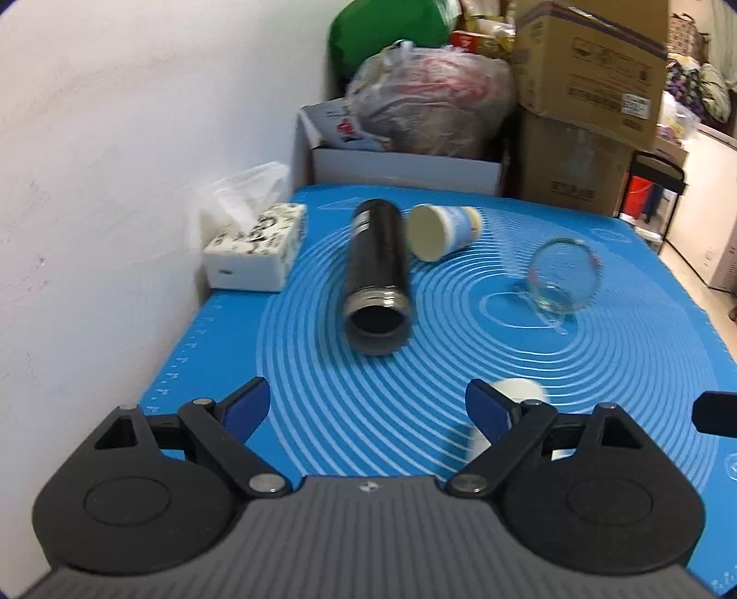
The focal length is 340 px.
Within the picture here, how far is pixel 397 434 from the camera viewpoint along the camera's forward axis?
23.7 centimetres

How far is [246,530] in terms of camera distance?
4.6 cm

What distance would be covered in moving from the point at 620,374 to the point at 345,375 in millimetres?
267

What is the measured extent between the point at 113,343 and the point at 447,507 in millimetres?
295

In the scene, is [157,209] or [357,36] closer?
[157,209]

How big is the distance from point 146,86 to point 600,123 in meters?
0.674

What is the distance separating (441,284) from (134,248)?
321 mm

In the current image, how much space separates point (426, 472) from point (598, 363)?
0.681 feet

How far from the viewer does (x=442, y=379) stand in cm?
27.8

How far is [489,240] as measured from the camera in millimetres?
474

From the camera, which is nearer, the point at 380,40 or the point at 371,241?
the point at 371,241

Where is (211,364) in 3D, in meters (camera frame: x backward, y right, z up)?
(-0.285, -0.145, -0.058)

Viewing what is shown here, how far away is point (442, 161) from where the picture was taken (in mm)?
593

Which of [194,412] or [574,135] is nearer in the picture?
[194,412]

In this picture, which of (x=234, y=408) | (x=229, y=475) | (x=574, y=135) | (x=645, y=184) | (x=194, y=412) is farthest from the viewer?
(x=645, y=184)

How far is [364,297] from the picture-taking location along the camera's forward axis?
268 mm

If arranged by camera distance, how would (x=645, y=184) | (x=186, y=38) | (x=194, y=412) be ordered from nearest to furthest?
1. (x=194, y=412)
2. (x=186, y=38)
3. (x=645, y=184)

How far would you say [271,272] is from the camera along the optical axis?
0.353 meters

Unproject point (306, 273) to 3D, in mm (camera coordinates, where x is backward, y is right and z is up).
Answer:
(-399, -77, 32)

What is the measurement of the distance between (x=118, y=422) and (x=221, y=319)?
0.271 meters

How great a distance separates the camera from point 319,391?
267 mm

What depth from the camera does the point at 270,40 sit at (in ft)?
1.325

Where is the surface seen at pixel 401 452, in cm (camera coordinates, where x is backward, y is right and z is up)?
(-22.5, 2.1, -10.7)
